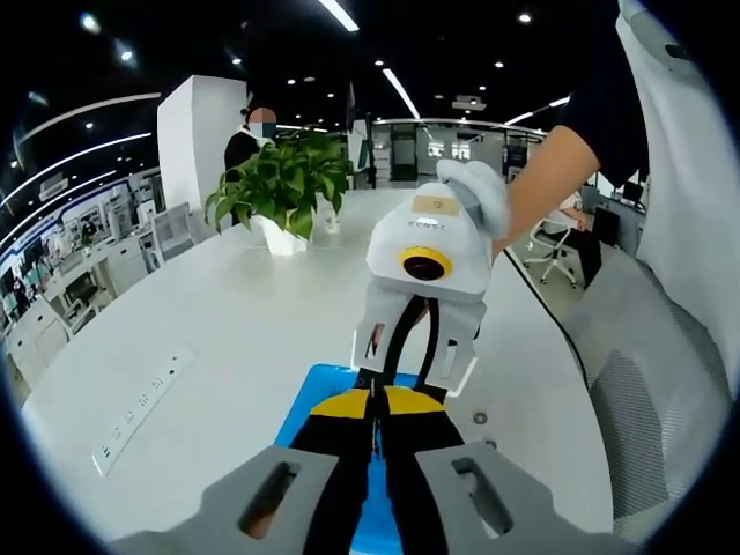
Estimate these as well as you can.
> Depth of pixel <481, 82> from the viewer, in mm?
3156mm
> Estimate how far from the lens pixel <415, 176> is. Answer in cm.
534.8cm
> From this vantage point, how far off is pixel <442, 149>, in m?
5.068m
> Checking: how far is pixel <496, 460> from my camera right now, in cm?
4.6cm
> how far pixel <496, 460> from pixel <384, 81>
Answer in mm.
4992mm
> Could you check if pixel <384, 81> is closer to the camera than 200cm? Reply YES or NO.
NO
